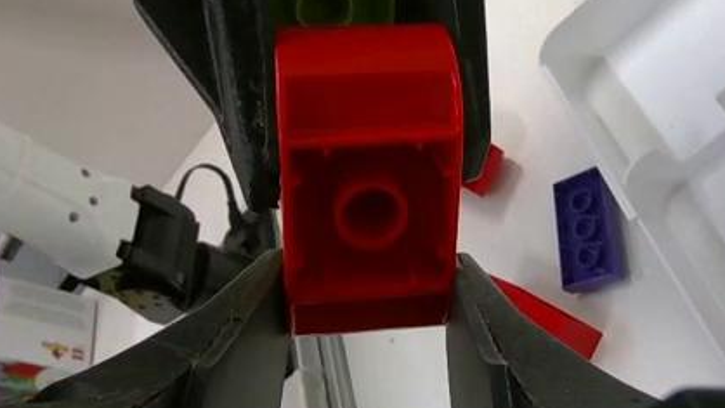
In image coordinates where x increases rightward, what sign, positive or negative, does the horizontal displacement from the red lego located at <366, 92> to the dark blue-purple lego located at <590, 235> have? positive
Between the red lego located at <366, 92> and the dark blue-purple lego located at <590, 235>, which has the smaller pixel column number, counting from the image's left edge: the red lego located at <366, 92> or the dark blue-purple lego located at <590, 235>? the red lego
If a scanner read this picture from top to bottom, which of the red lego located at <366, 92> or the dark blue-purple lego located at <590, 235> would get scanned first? the red lego
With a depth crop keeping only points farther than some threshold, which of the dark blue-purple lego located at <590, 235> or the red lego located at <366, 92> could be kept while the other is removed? the dark blue-purple lego
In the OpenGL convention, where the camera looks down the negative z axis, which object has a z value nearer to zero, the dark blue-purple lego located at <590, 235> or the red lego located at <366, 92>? the red lego
